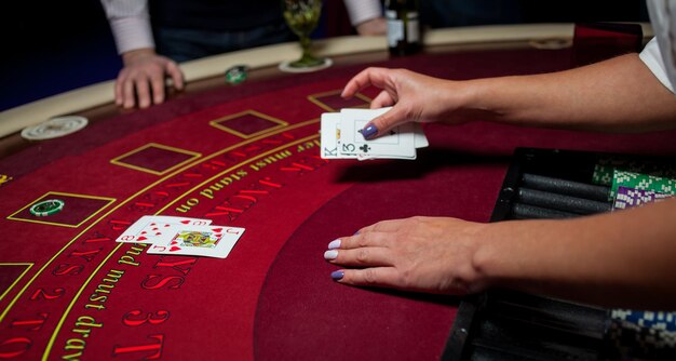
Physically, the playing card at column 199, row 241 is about 90 millimetres in length.
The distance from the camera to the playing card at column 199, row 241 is 888 millimetres.
